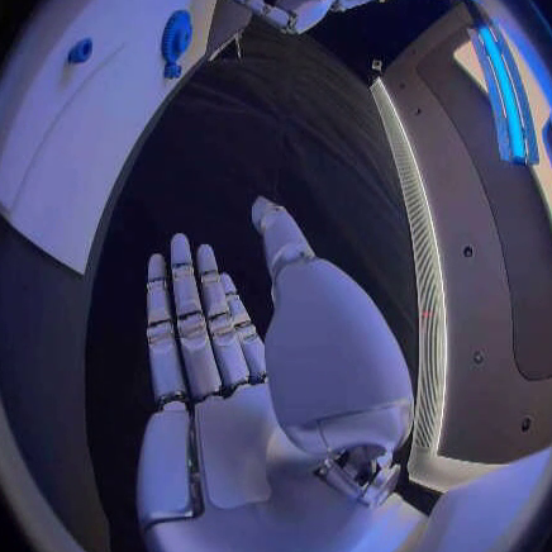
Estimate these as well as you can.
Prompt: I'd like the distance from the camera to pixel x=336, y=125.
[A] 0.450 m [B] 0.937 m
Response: [B] 0.937 m

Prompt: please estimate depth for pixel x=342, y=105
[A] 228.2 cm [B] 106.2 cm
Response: [B] 106.2 cm

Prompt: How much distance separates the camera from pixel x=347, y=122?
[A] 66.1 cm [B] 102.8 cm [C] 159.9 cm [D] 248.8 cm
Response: [B] 102.8 cm

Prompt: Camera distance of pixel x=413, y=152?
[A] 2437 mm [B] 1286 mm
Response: [B] 1286 mm

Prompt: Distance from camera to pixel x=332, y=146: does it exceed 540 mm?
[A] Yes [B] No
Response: [A] Yes

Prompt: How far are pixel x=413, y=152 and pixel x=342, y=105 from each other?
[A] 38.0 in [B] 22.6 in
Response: [A] 38.0 in

